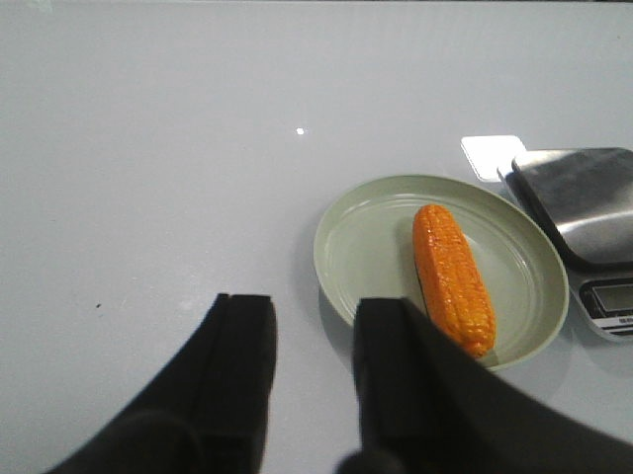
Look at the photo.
Input: In this picture, how far from the camera is the spot at pixel (4, 114)?
1) 1074 mm 2) 255 mm 3) 523 mm
Output: 3
Input: What distance separates the spot at pixel (300, 102) from the spot at pixel (318, 294)?
1) 276 mm 2) 154 mm 3) 493 mm
Output: 1
Input: Compute the depth of the spot at pixel (524, 429) in camera coordinates.
1) 66 mm 2) 119 mm
Output: 1
Input: how far the spot at pixel (30, 209) from the spot at pixel (138, 404)
1) 230 mm 2) 421 mm
Output: 2
Input: Q: distance between the spot at pixel (408, 261) and the spot at pixel (524, 429)?
1) 343 mm 2) 167 mm
Output: 1
Input: Determine whether the spot at pixel (30, 209) or the spot at pixel (300, 102) is closer to the camera.
1) the spot at pixel (30, 209) 2) the spot at pixel (300, 102)
Output: 1
